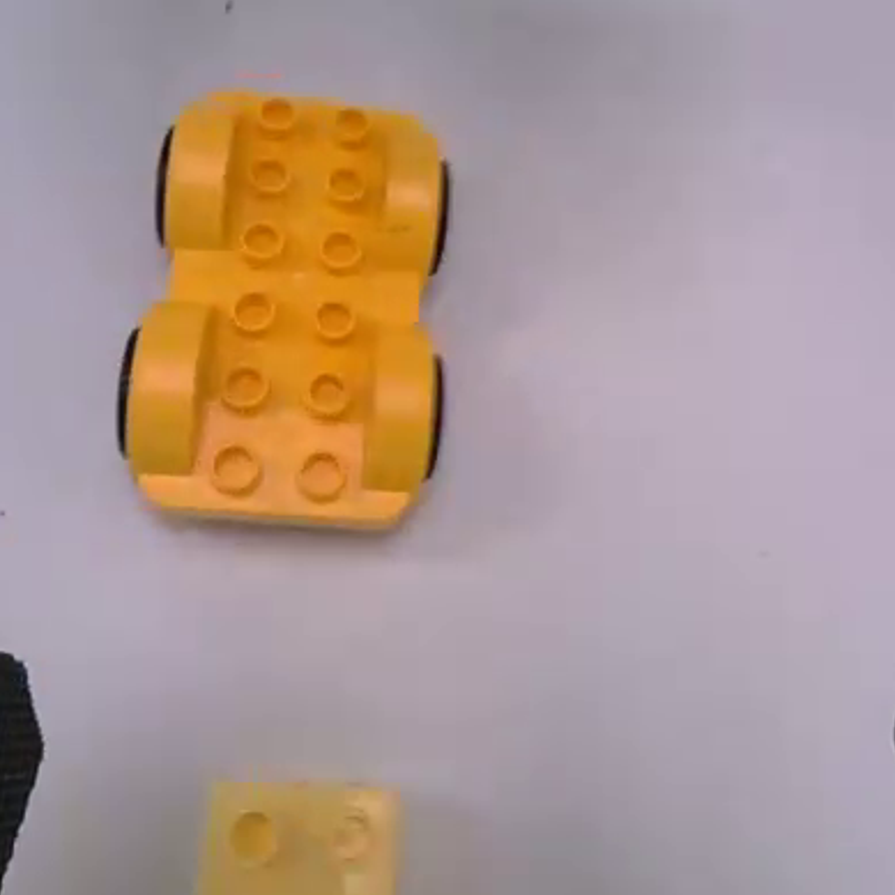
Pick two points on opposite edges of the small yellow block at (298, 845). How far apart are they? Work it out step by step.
Physical span ≈ 3.2 cm
Endpoints: (201, 845), (399, 845)
Span in the image = 399 - 201 = 198 px
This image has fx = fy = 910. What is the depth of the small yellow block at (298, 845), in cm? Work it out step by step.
Depth = focal length · physical span / span in the image = 910 · 3.2 / 198 = 14.7 cm
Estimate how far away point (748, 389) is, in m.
0.22
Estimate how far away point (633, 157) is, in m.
0.24
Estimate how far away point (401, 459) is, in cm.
16.8
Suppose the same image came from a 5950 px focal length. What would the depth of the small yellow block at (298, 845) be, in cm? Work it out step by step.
Depth = focal length · physical span / span in the image = 5950 · 3.2 / 198 = 96.2 cm
